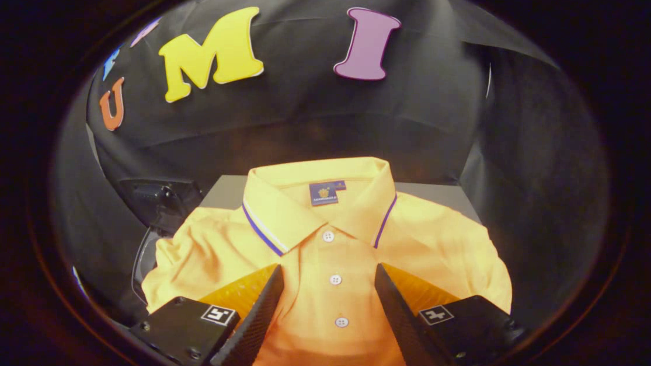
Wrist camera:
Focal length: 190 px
From where the picture was taken, the surface at (173, 163) is about 58.4 centimeters away.
The estimated depth of the surface at (204, 169) from the camera is 62.4 centimeters.
The distance from the camera to the surface at (414, 159) is 53.2 centimeters.
In the comparison between the surface at (399, 64) and the surface at (426, 170), the closer to the camera is the surface at (399, 64).
